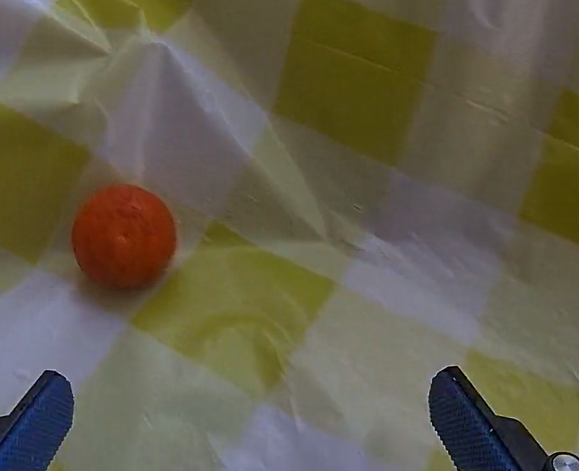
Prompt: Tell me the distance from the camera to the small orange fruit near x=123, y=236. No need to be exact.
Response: roughly 14 cm

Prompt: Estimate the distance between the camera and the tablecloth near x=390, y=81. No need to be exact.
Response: roughly 16 cm

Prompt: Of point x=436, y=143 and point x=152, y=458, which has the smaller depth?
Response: point x=152, y=458

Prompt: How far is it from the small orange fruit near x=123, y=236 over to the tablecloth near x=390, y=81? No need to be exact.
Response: roughly 12 cm

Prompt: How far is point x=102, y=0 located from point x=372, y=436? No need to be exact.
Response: roughly 20 cm

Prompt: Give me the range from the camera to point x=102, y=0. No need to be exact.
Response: roughly 16 cm

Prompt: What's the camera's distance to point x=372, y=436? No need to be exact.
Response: roughly 13 cm

